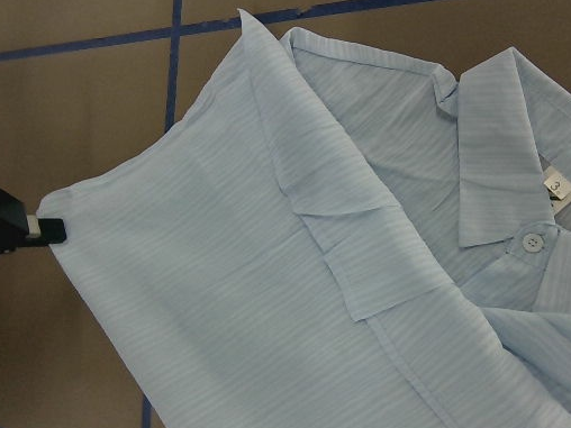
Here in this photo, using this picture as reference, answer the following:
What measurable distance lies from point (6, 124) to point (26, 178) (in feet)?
0.226

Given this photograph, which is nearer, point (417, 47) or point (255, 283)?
point (417, 47)

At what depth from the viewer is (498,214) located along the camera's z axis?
0.340 meters

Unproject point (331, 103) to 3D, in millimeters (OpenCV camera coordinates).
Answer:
(35, -85, 398)

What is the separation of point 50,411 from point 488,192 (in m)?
0.443

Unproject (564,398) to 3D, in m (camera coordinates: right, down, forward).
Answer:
(0.174, 0.115, 0.320)

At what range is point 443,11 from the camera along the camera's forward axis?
0.362 meters

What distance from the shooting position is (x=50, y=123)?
53.3 centimetres

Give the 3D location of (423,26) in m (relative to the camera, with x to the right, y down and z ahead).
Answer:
(0.100, -0.136, 0.367)

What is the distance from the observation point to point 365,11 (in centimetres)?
38.7

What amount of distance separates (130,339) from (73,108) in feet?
0.761

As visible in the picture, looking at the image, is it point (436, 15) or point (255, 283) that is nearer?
point (436, 15)

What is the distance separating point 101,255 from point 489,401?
1.135 ft

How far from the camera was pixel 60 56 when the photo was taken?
531 millimetres

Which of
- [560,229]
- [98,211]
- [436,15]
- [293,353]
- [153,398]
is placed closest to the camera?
[560,229]

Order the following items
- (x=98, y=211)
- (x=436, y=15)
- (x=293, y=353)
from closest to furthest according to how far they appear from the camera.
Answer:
(x=436, y=15), (x=293, y=353), (x=98, y=211)

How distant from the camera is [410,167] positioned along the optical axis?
36.7 cm

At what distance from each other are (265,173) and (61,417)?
0.999 feet

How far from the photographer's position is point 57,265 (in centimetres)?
51.6

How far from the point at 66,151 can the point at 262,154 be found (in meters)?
0.219

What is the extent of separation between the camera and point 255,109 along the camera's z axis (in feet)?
1.396

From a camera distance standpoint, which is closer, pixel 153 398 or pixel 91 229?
pixel 153 398

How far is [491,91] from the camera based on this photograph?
13.34 inches
